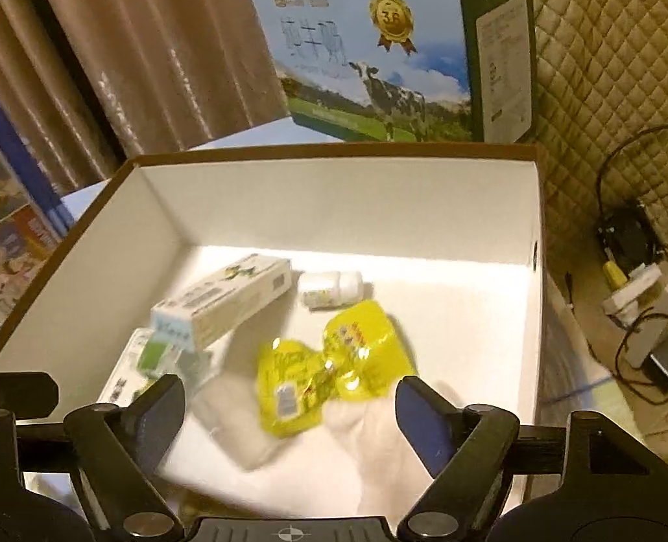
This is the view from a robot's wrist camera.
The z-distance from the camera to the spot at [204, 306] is 33.0 cm.
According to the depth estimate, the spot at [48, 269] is 33.6 cm from the camera.
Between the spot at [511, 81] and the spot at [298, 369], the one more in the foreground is the spot at [298, 369].
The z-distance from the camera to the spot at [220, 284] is 36.4 cm.
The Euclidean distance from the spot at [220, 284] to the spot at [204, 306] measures 3.7 cm.
